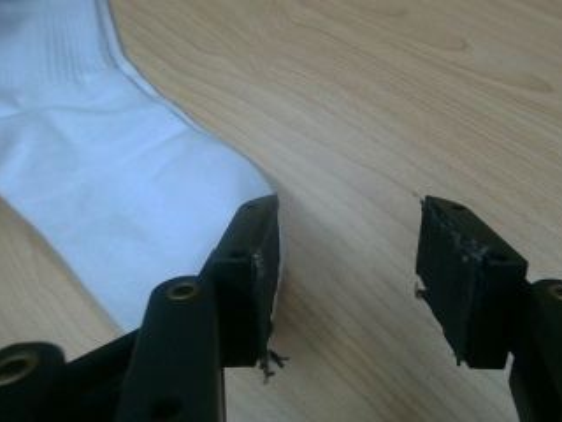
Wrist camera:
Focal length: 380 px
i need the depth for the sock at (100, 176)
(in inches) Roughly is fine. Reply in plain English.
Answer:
The sock at (100, 176) has a depth from the camera of 8 in.
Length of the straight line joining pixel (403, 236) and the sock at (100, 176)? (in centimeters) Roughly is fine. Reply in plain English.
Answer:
The straight-line distance between pixel (403, 236) and the sock at (100, 176) is 15 cm.
